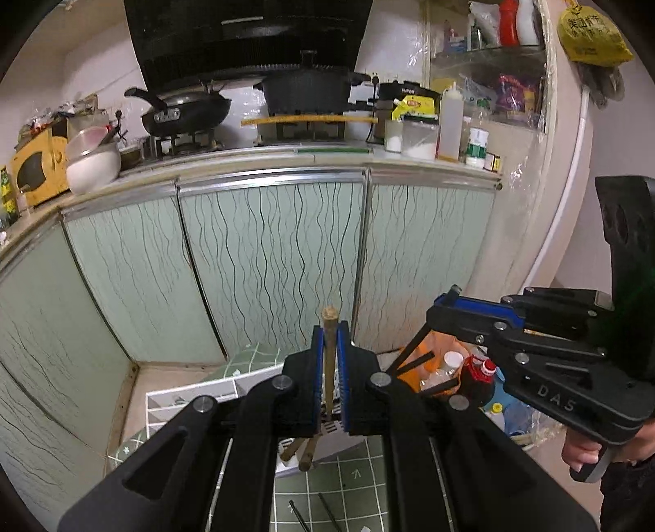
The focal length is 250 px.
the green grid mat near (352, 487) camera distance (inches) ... 10
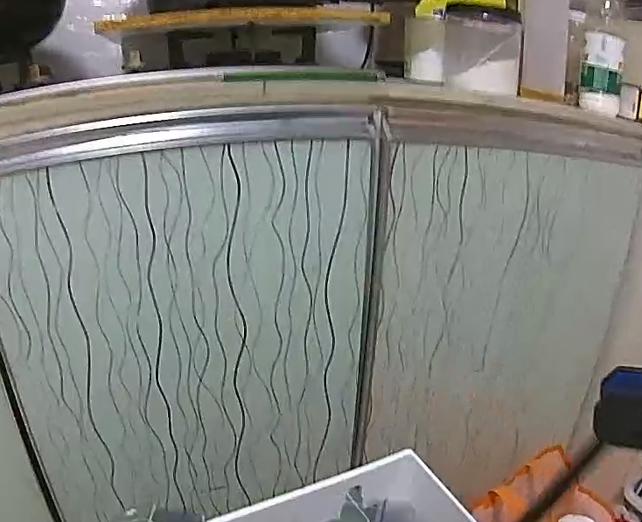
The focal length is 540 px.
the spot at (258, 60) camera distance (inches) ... 32
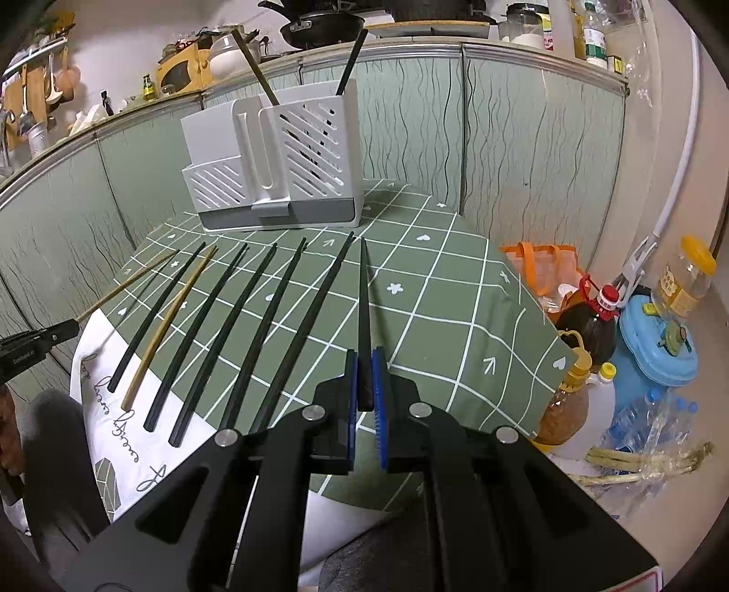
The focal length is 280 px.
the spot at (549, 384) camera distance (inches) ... 8
